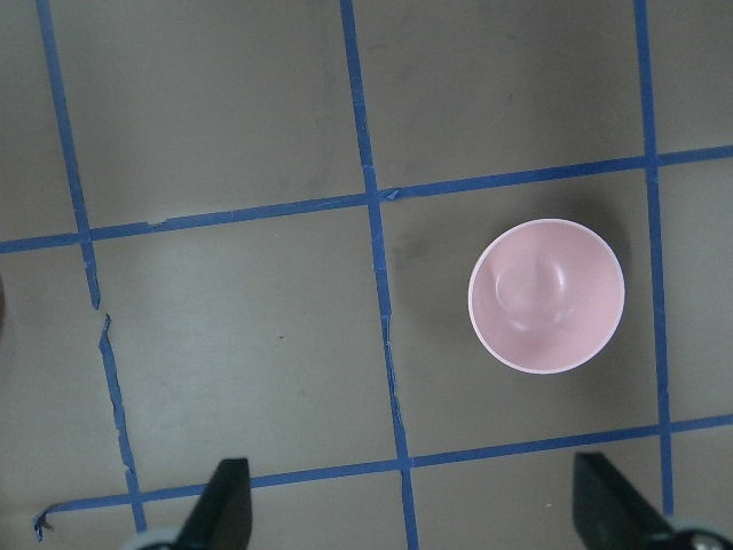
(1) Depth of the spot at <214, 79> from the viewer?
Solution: 429 mm.
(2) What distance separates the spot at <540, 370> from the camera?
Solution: 409 mm.
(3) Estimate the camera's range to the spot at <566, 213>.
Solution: 450 mm.
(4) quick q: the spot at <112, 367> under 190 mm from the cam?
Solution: No.
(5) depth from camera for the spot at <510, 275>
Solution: 452 mm.
